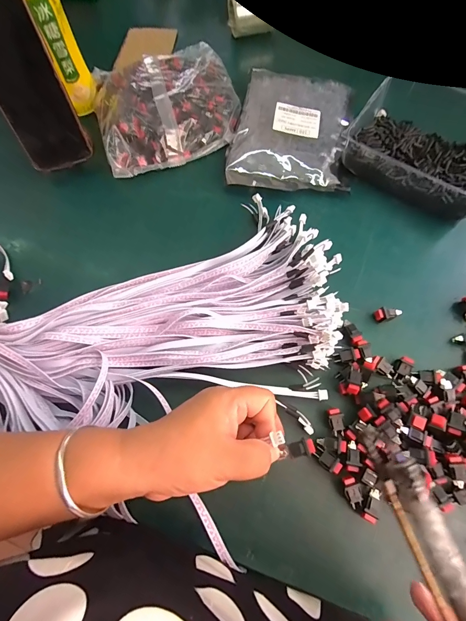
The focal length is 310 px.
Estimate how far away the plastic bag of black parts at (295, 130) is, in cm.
42.3
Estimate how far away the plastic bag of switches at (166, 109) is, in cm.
43.2
